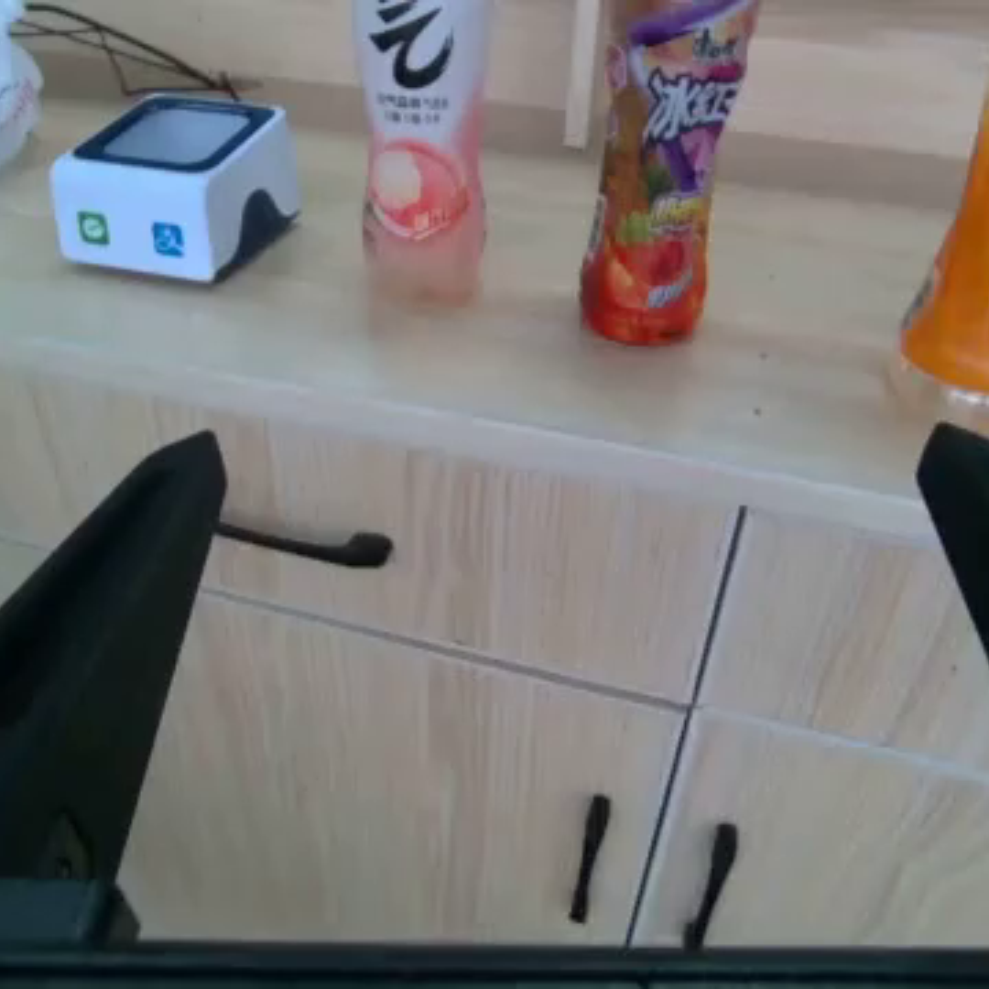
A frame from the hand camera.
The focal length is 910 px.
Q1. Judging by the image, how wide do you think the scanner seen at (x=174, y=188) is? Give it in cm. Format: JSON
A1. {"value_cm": 13.8}

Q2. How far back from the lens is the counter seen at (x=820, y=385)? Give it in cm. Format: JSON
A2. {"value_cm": 43.8}

